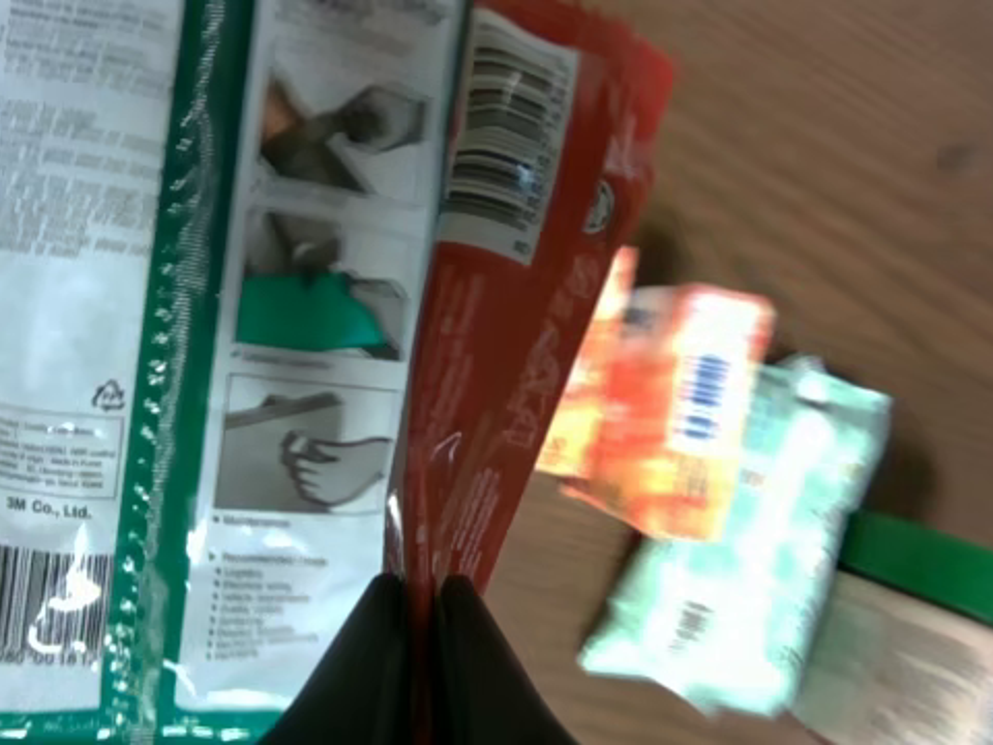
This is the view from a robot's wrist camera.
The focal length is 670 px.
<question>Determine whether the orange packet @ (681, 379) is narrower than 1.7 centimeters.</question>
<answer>No</answer>
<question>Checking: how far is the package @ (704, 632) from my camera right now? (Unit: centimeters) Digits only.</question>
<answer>23.9</answer>
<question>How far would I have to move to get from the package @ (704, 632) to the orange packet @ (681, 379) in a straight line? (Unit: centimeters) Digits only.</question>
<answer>10.7</answer>
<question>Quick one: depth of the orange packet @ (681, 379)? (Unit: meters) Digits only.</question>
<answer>0.191</answer>
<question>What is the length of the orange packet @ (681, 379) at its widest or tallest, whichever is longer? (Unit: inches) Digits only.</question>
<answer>2.9</answer>
